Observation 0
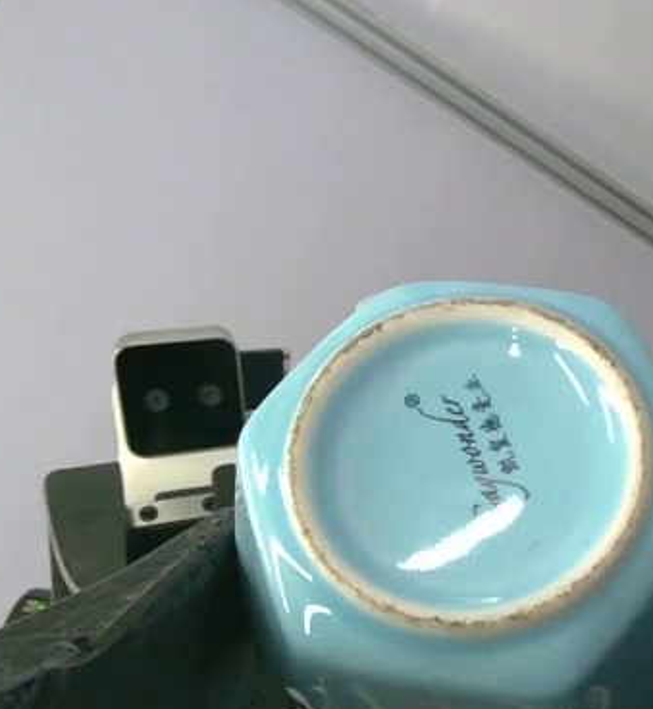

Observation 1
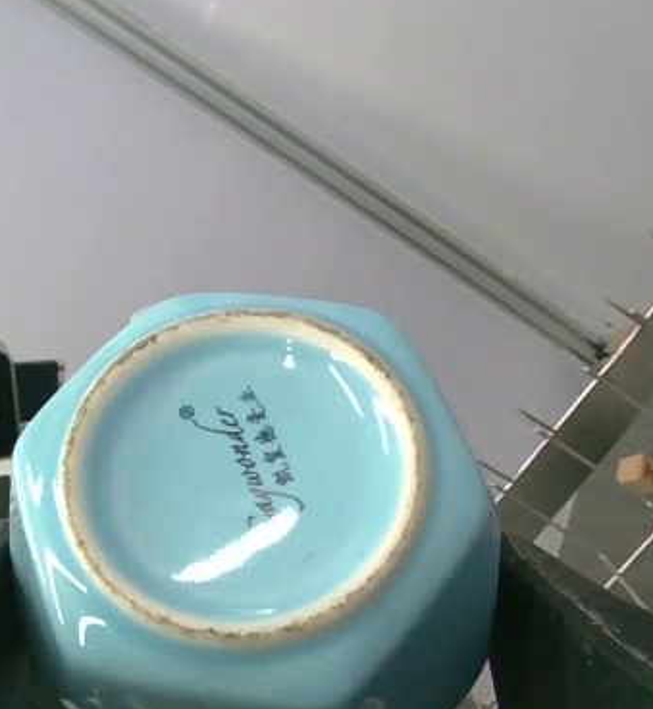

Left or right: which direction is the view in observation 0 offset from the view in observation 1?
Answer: left
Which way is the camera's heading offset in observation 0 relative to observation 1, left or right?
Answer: left
